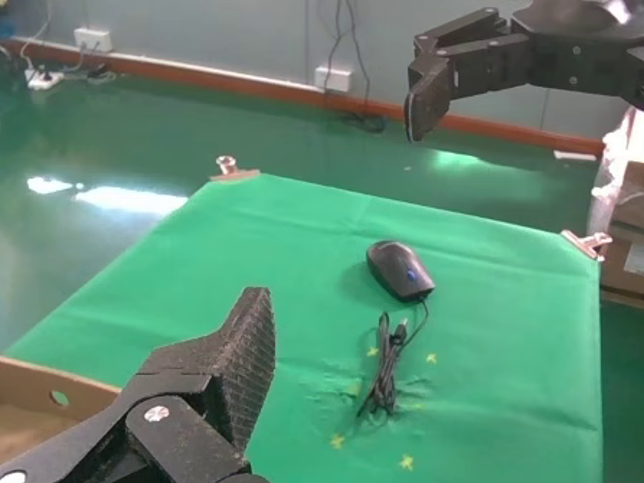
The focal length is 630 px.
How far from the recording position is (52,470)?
10.2 cm

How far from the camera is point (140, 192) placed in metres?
2.538

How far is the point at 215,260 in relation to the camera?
0.828 m

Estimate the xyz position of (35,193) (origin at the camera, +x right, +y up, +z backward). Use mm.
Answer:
(-1033, 169, -2541)

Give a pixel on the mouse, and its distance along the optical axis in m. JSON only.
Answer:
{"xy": [401, 270], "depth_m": 0.756}

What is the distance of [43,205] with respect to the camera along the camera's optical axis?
8.074ft

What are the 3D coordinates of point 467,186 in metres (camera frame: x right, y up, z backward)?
(0.606, 0.228, -2.559)

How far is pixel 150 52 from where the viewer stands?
341.1 centimetres

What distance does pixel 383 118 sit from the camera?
3.132m

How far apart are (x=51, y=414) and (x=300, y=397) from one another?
8.68 inches

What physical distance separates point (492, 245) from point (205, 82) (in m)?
2.780

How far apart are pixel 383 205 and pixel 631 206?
1113mm

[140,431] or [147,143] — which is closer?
[140,431]

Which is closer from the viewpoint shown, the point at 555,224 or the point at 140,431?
the point at 140,431

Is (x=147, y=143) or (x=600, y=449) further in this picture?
(x=147, y=143)

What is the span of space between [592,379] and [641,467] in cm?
98.8

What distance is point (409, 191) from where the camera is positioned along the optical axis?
2532mm

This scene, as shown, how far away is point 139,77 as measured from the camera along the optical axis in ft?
11.804
